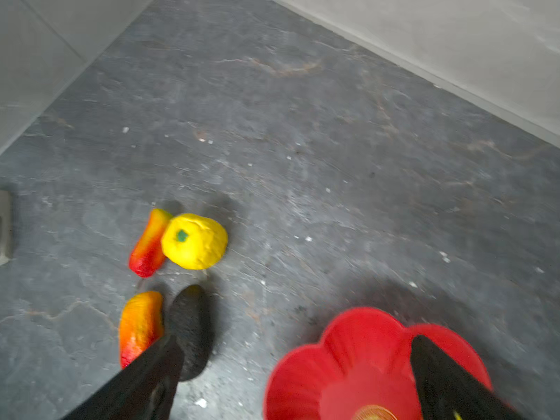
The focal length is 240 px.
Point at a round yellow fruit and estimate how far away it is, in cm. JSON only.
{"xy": [194, 239], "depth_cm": 25.7}
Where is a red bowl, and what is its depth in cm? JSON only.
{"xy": [343, 378], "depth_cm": 26.3}
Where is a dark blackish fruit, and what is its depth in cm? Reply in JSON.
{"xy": [187, 322], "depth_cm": 25.9}
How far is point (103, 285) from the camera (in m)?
0.313
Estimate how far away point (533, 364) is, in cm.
26.2
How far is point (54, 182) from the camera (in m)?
0.357
